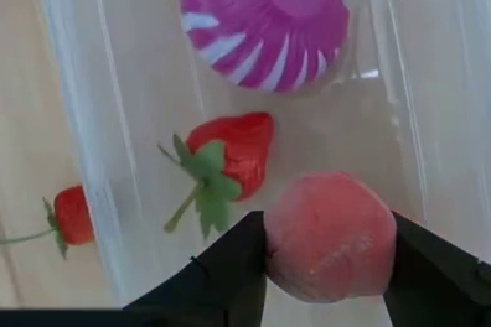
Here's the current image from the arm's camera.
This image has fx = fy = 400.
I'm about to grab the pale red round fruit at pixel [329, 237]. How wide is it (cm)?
Around 2.9 centimeters across.
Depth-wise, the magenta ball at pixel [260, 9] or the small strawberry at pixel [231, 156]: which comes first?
The magenta ball.
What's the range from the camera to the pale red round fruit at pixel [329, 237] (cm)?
The depth is 8.6 centimeters.
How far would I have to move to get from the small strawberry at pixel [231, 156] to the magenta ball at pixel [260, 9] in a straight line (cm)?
roughly 4.7 centimeters
